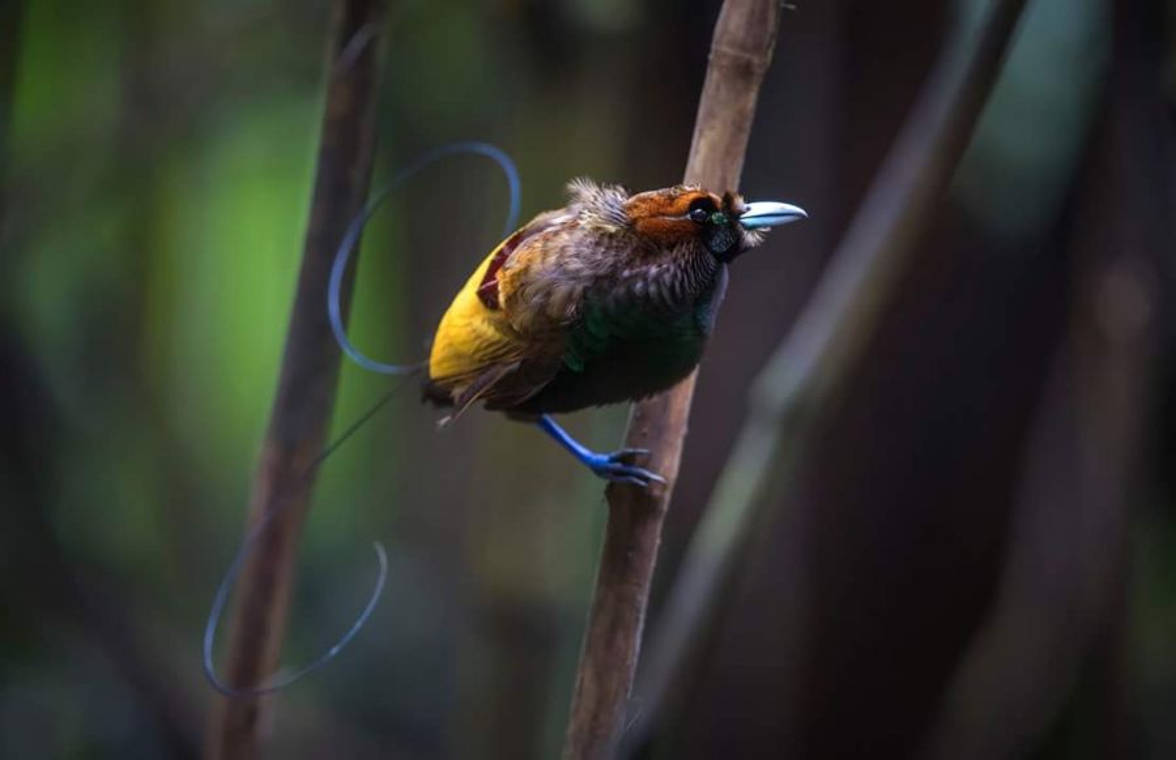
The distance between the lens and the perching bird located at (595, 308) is 29.0 in.
